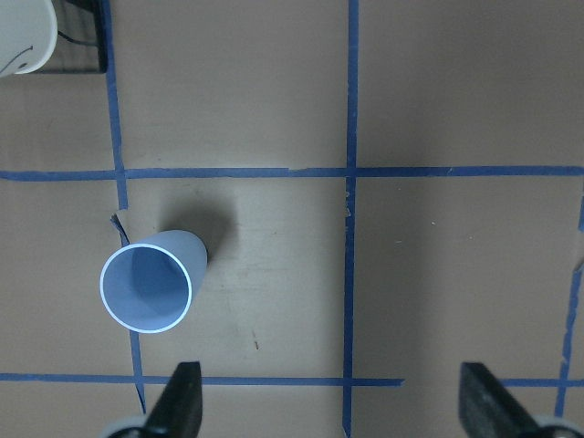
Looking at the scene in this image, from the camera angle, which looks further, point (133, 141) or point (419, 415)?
point (419, 415)

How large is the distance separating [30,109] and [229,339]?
319mm

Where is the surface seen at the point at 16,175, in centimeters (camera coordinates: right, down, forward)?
(-29.3, -4.8, 44.5)

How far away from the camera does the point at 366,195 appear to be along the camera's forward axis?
0.438 meters

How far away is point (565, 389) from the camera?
0.474m

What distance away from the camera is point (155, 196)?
44.6 centimetres

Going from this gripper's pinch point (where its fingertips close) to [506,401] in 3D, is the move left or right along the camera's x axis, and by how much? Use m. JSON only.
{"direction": "right", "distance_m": 0.047}

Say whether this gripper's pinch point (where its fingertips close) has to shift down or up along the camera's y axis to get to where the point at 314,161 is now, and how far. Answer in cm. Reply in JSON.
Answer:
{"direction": "up", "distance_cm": 11.9}

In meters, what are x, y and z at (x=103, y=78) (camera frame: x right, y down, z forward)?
(-0.191, -0.142, 0.422)

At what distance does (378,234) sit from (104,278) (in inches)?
10.48

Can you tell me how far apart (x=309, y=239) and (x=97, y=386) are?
305 mm

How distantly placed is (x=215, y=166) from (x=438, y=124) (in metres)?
0.229

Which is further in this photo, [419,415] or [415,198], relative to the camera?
[419,415]

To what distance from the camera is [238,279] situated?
1.515 ft

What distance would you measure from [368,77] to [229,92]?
0.138 m

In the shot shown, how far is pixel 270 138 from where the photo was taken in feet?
1.408

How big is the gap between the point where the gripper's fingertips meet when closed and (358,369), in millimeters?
342

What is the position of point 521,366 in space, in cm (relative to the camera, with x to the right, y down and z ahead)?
(25.3, 16.2, 47.1)

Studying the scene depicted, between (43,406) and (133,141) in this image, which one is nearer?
(133,141)

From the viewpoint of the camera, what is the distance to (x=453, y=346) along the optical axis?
469 mm

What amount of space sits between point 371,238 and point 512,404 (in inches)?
13.14

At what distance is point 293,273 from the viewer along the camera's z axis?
1.503 feet

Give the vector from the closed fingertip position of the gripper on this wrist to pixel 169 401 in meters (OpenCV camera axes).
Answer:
(-0.047, -0.007, -0.042)

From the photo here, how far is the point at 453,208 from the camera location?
0.438 m

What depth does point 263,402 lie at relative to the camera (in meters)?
0.491
